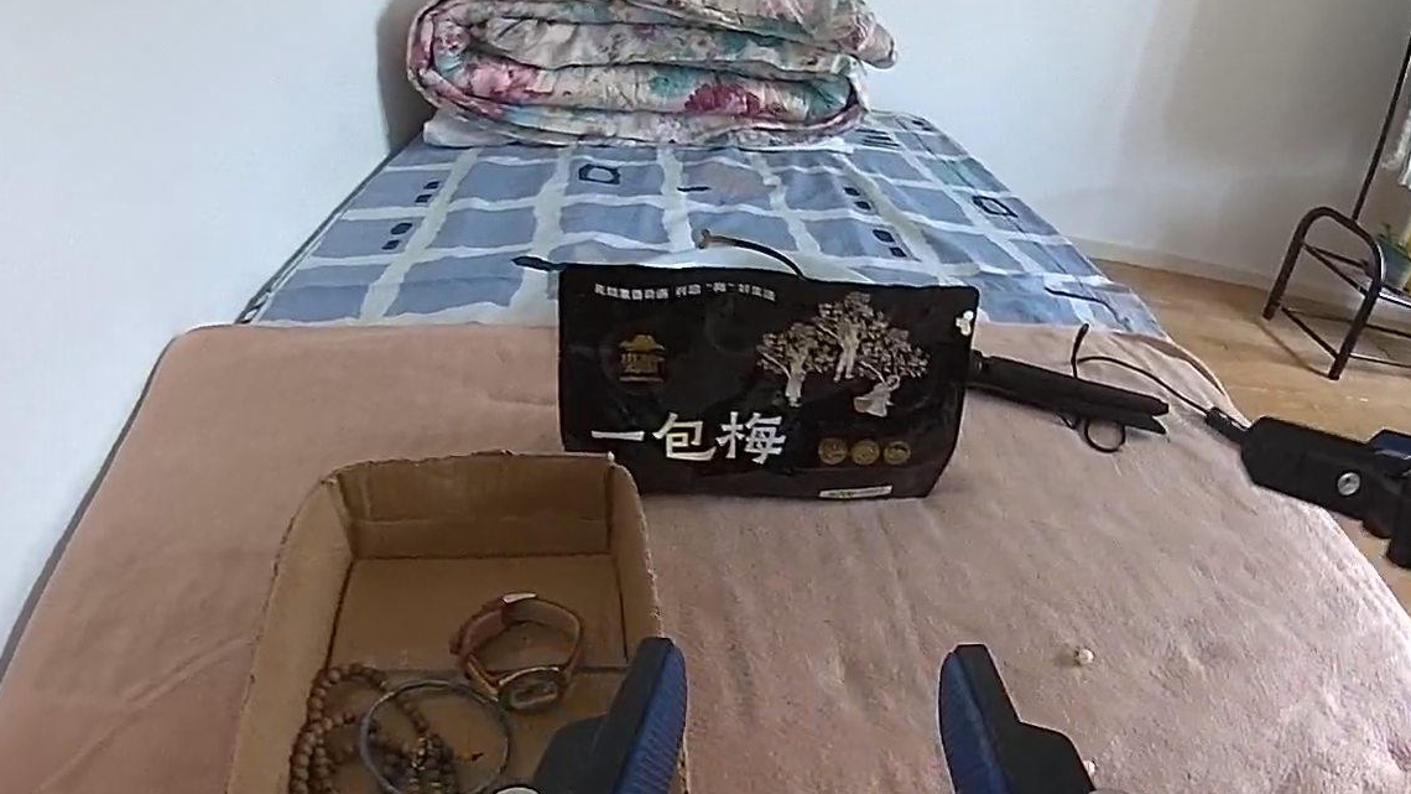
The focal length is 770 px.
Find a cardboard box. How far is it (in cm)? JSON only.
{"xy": [388, 555], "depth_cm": 37.1}
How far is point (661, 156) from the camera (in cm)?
105.4
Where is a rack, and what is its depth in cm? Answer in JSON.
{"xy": [1358, 265], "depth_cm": 166.9}
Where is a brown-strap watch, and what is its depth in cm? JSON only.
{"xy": [526, 690], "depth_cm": 31.9}
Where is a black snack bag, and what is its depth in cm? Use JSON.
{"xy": [745, 382], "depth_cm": 42.7}
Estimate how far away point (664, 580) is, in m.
0.406
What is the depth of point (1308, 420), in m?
1.410
